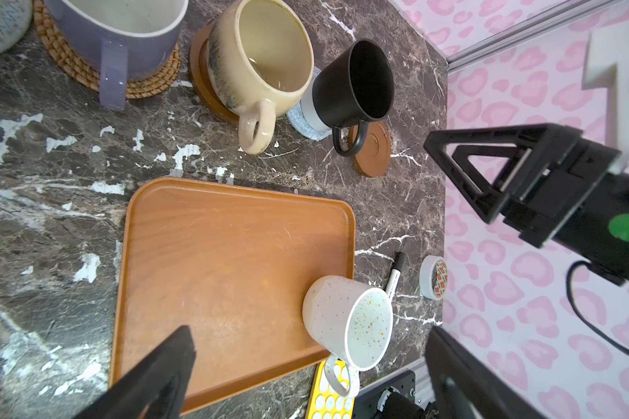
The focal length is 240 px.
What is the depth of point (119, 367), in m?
0.222
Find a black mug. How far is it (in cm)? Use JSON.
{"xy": [349, 96], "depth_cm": 27.5}
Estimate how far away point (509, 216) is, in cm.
19.1
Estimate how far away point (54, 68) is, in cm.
20.6
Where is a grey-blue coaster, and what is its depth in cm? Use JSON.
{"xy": [317, 136], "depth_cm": 37.2}
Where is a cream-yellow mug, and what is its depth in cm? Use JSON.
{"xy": [259, 44], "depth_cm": 27.3}
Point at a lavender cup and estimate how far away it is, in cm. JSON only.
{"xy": [118, 49], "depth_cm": 16.7}
